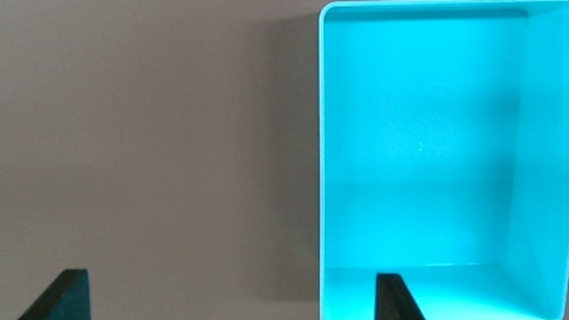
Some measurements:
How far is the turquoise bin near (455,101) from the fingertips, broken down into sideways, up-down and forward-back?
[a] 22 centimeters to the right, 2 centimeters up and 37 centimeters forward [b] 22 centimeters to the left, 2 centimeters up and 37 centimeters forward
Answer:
[a]
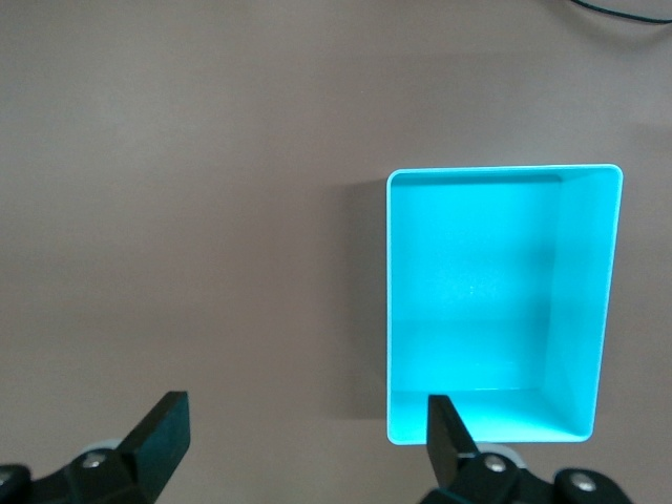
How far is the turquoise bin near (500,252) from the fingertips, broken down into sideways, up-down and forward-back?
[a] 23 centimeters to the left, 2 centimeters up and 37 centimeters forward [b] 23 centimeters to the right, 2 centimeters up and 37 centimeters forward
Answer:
[b]
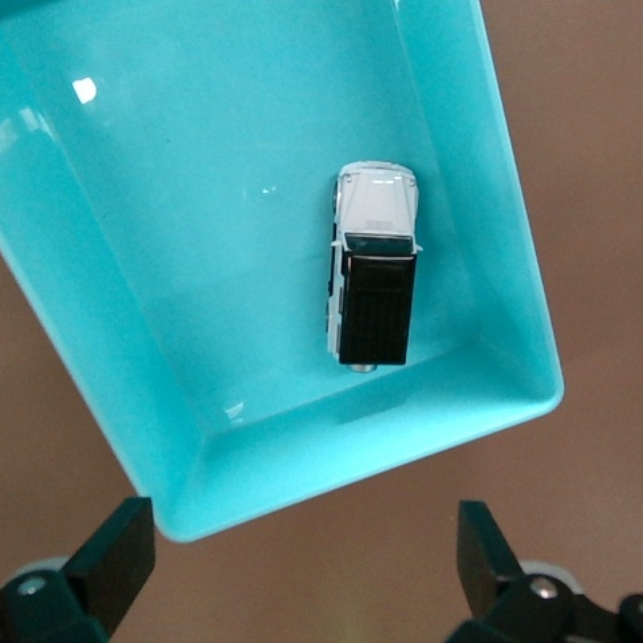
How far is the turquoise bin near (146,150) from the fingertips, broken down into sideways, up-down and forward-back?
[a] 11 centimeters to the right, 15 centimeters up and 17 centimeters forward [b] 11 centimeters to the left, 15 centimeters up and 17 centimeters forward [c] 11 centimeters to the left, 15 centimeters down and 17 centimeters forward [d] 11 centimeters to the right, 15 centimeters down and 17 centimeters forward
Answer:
[b]
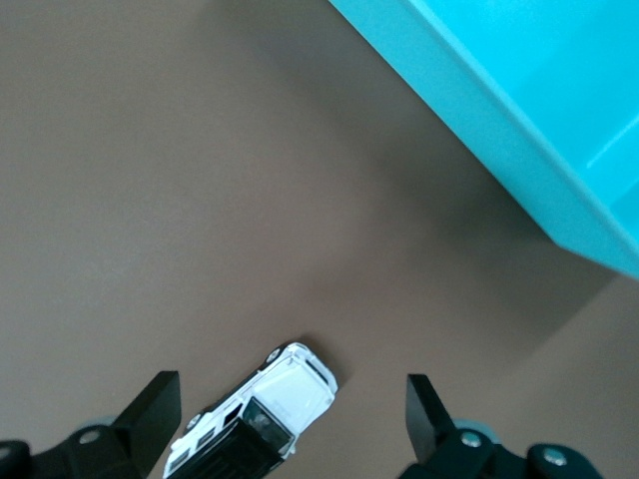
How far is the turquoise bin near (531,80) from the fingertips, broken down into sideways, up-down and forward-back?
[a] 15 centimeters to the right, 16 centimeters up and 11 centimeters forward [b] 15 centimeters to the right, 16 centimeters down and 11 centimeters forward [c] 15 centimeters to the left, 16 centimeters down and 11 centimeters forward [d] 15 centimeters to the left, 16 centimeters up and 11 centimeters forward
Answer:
[a]
